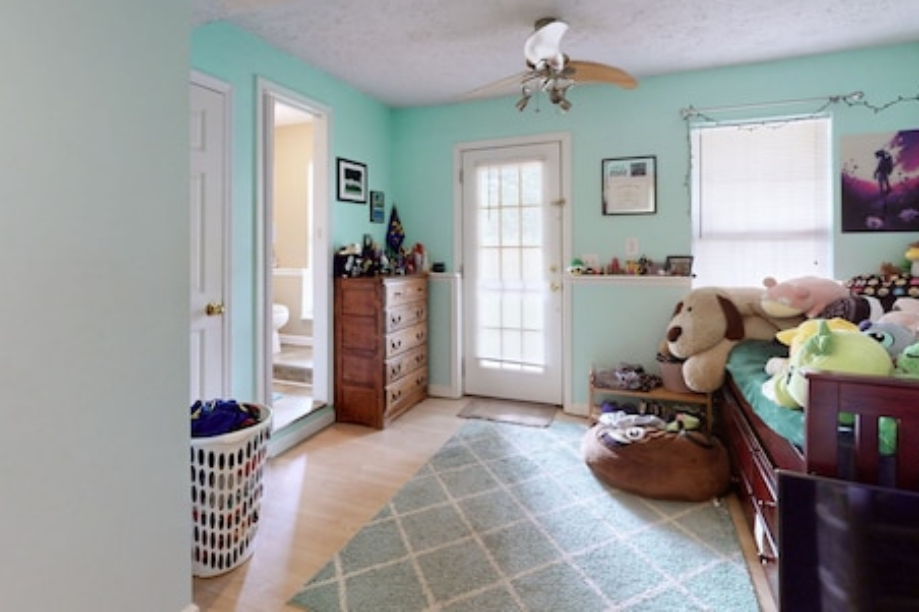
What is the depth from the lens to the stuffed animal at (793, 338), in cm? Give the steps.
Edges: (765, 370), (853, 323)
Physical span across the view ~ 40.8 cm
Span in pixels = sqrt((853 - 765)**2 + (370 - 323)**2) = 100 px
Focal length ~ 480 px
Distance from the camera = focal length * physical span / span in pixels = 480 * 40.8 / 100 = 195.8 cm
